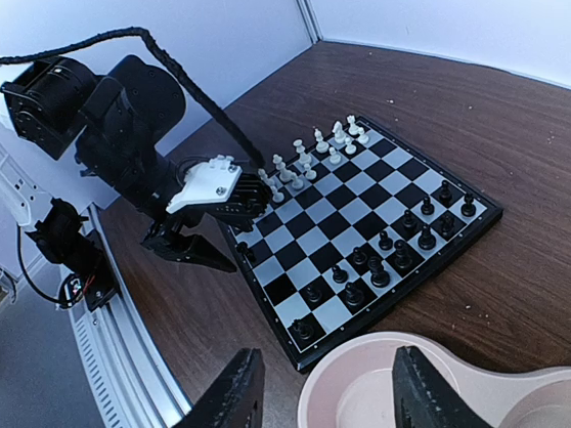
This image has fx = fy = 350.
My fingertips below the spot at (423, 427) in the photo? No.
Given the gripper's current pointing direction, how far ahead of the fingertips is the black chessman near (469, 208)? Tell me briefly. About 26 centimeters.
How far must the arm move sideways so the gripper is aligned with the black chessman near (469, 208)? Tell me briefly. Should be 16 centimeters to the right.
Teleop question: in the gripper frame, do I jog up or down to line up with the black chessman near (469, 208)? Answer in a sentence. The gripper should go down.
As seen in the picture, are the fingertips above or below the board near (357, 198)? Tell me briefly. The fingertips appear below the board near (357, 198) in the picture.
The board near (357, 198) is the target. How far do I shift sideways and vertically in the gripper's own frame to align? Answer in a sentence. It's 4 centimeters to the right and 11 centimeters down.
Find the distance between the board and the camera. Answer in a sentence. The camera is 43 centimeters from the board.
